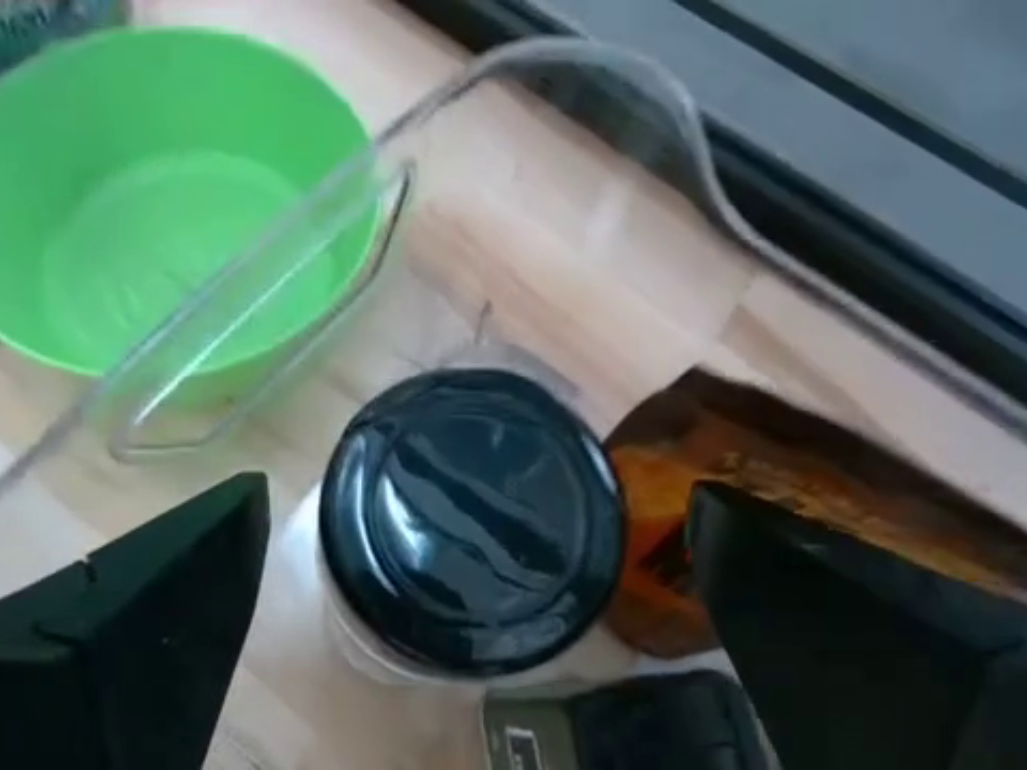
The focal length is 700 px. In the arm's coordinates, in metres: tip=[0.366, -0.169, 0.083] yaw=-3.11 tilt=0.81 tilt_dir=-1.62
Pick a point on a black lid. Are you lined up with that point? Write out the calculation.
Black lid: pixel (469, 514)
Where the gripper would land, going straight down: (485, 504)
Offset right in the picture ~ -0.003 m
Offset up in the picture ~ -0.004 m
Picture right, in the arm's axes = (cos(yaw), sin(yaw)) = (cos(-3.11), sin(-3.11)) = (-1.000, -0.032)
Picture up, in the arm's axes = (-sin(yaw), cos(yaw)) = (0.032, -1.000)
Move = offset right * picture right + offset up * picture up = -0.003 * (-1.000, -0.032) + (-0.004) * (0.032, -1.000) = (0.003, 0.004) m
New position = tip + move = (0.366, -0.169) + (0.003, 0.004) = (0.369, -0.165) m
Distance to move = sqrt(0.003**2 + 0.004**2) = 0.005 m
Lined up (within 0.02 m)? 0.005 < 0.02, so yes
